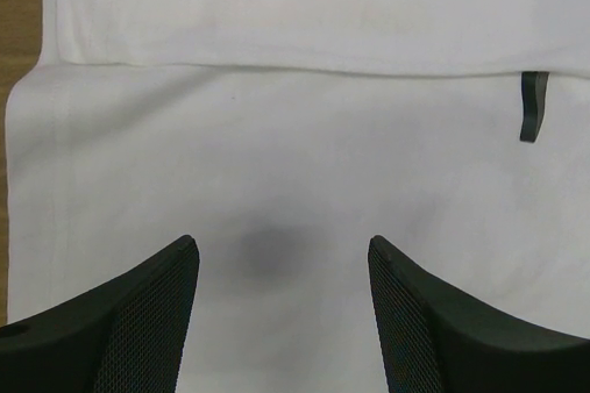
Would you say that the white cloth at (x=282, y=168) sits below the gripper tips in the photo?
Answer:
No.
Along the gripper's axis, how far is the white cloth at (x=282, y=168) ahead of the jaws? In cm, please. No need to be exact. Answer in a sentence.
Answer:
The fingertips would come level with the white cloth at (x=282, y=168) after a forward move of 5 centimeters.
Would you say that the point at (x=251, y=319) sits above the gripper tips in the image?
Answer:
No.
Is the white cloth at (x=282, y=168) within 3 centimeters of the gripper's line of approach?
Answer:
Yes.
